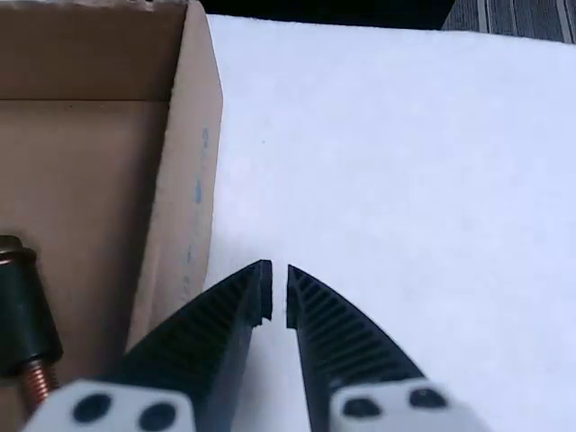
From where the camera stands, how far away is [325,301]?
112 millimetres

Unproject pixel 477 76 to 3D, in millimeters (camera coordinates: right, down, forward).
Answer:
(88, -67, 197)

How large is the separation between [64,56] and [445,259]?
17.9cm

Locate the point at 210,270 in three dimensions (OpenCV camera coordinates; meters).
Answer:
(-0.034, 0.022, 0.161)

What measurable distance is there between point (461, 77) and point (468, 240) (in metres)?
0.08

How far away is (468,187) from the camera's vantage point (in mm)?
174

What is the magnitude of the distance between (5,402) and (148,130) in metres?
0.12

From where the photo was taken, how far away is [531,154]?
0.18 m

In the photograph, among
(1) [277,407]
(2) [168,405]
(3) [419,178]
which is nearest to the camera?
(2) [168,405]

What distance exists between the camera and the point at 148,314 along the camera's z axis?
104mm

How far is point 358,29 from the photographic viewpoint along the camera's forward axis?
211mm

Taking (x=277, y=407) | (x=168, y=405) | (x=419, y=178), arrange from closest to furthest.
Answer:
(x=168, y=405) → (x=277, y=407) → (x=419, y=178)

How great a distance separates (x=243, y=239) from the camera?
166mm

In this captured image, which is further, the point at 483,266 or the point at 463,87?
the point at 463,87

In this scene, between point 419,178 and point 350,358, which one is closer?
point 350,358

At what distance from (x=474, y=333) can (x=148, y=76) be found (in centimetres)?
17.0

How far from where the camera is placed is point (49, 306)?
156 mm

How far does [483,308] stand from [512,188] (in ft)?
0.18

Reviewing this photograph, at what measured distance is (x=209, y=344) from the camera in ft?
0.31

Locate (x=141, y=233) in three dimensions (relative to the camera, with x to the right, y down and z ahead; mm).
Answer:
(-64, 7, 168)

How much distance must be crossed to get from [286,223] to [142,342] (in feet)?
0.28

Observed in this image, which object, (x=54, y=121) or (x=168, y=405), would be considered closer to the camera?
(x=168, y=405)

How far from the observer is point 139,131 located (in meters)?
0.19
